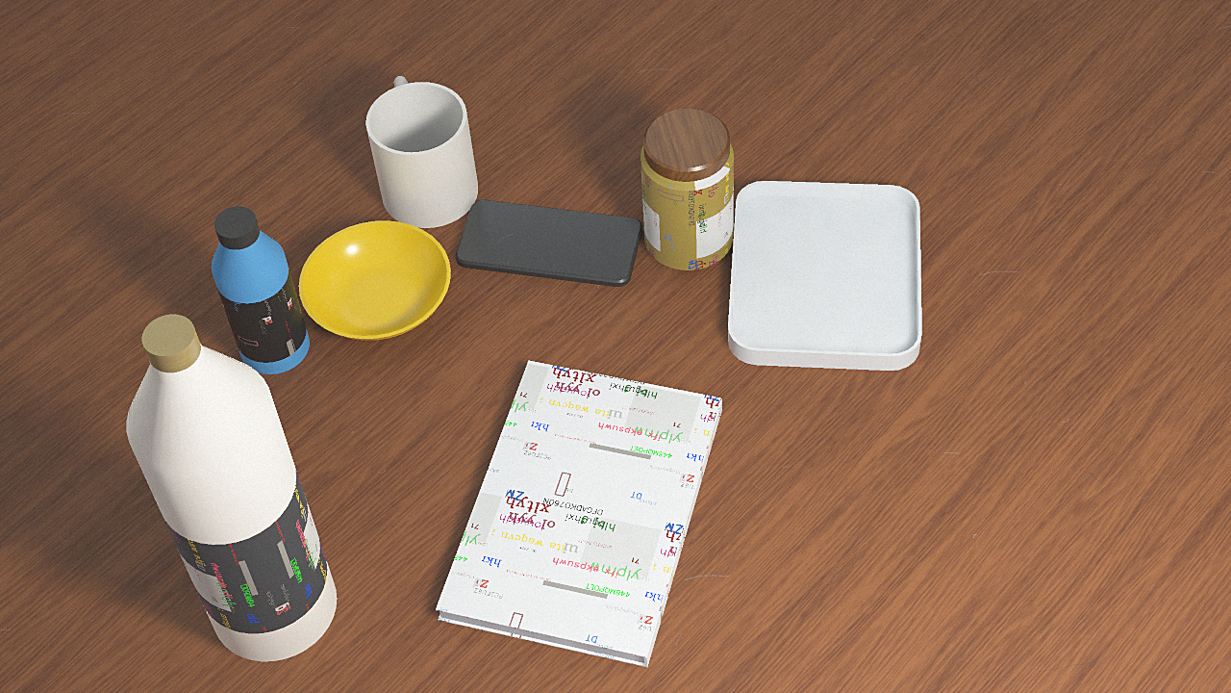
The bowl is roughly 0.12 m across.
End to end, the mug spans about 0.12 m.
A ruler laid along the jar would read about 0.13 m.
